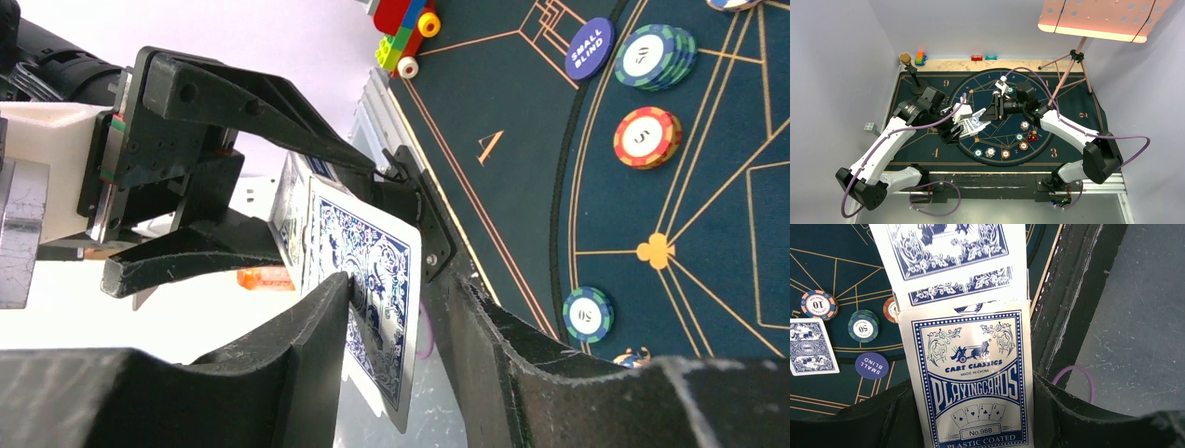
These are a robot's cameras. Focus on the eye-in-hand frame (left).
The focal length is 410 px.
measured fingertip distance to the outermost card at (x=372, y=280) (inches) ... 0.7
